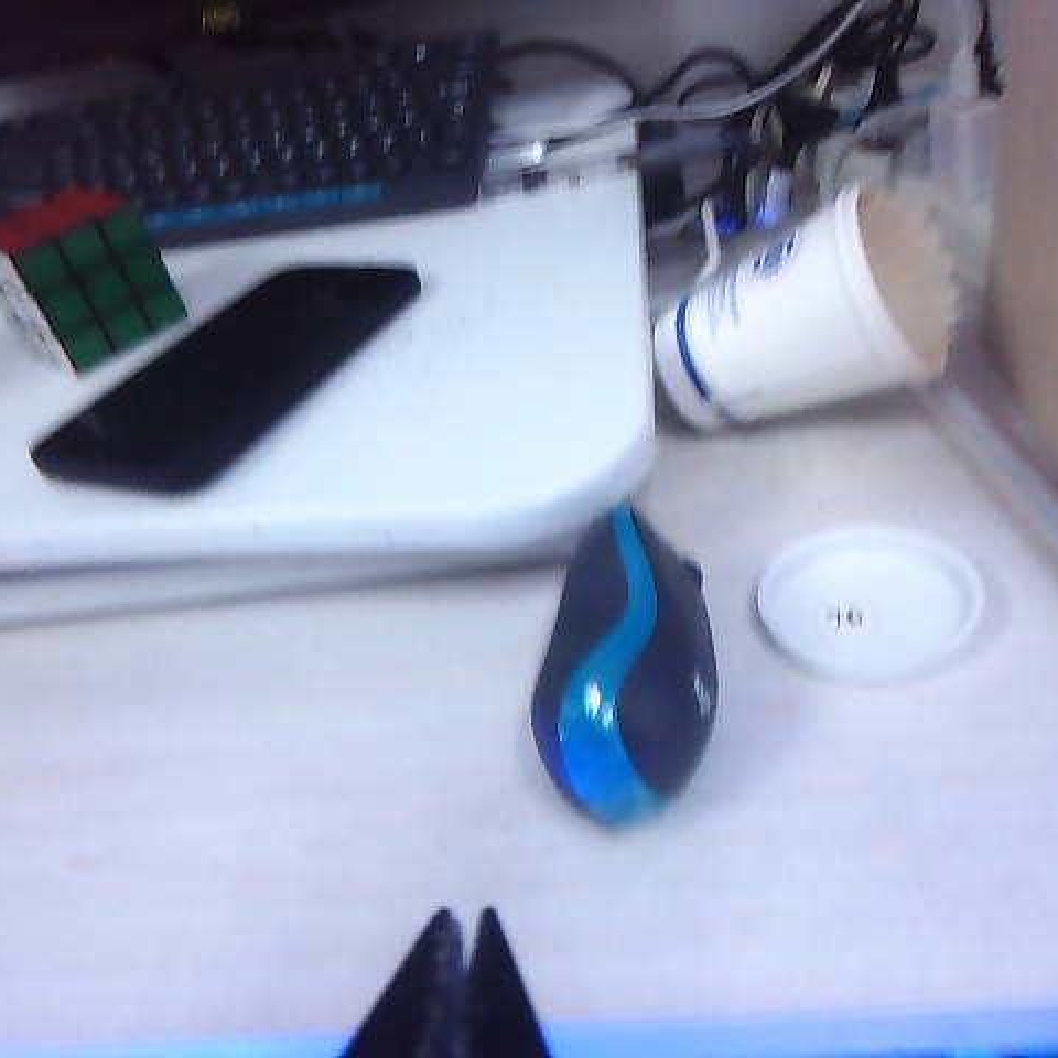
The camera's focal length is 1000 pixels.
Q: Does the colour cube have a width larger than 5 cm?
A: yes
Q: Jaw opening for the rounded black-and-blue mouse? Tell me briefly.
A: That'd be about 4.7 cm.
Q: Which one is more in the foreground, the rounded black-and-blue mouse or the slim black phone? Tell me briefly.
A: It's the rounded black-and-blue mouse.
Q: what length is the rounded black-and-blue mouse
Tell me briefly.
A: Probably 7.8 cm.
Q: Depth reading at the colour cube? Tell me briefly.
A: Depth: 42.1 cm.
